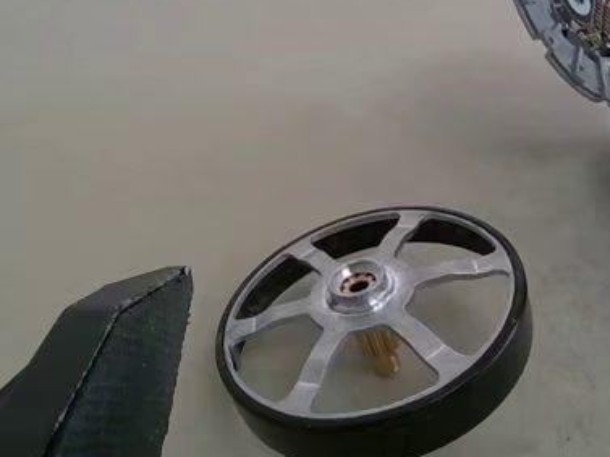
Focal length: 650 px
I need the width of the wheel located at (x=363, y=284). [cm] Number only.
7.6
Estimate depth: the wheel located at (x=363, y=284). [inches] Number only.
6.7
